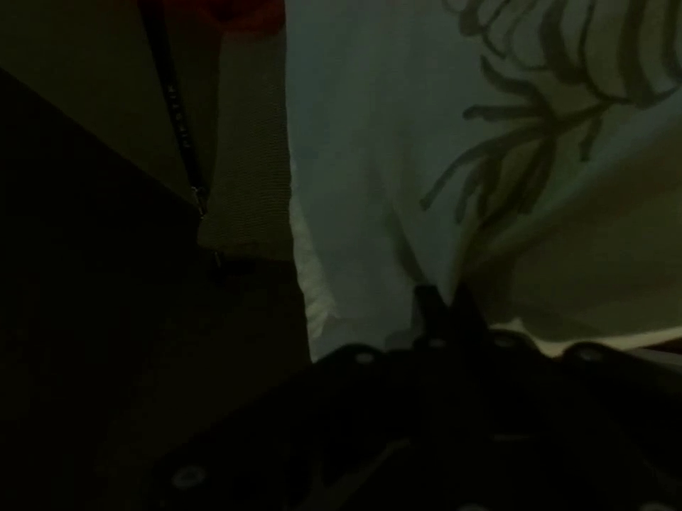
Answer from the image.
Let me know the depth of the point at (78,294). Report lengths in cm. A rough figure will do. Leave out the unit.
119

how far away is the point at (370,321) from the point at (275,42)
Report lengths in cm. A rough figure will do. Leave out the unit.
89

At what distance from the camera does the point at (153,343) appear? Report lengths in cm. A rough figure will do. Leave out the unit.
129

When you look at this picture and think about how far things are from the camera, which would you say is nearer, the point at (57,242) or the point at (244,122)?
point at (244,122)

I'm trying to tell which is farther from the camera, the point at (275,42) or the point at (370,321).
point at (275,42)

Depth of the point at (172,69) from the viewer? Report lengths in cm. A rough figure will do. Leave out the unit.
109

